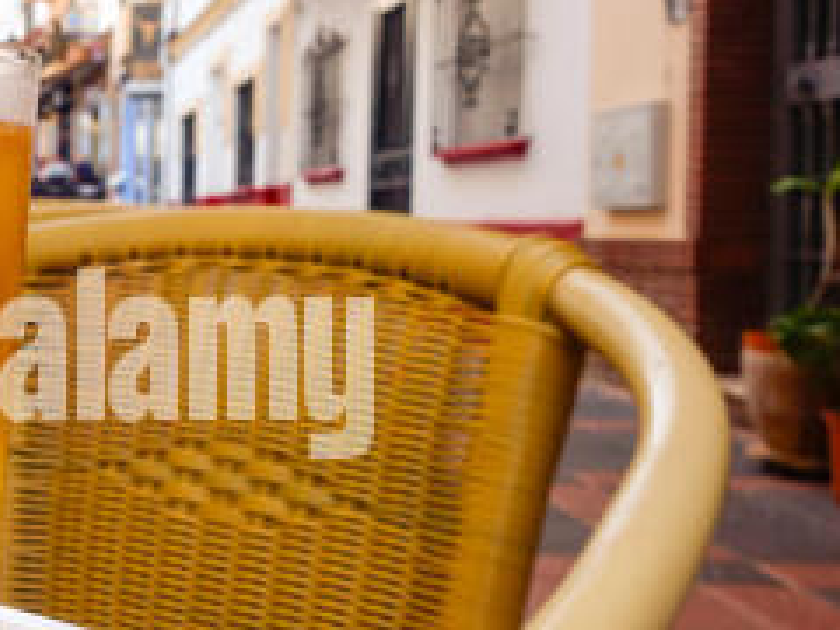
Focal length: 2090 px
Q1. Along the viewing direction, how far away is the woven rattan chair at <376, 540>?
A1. The woven rattan chair at <376, 540> sits 108.3 centimetres from the camera.

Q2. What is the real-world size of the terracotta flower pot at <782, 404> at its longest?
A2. The real-world length of the terracotta flower pot at <782, 404> comes to approximately 28.8 centimetres.

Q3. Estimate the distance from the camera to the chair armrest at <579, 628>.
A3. From where the picture was taken, the chair armrest at <579, 628> is about 76.3 centimetres away.

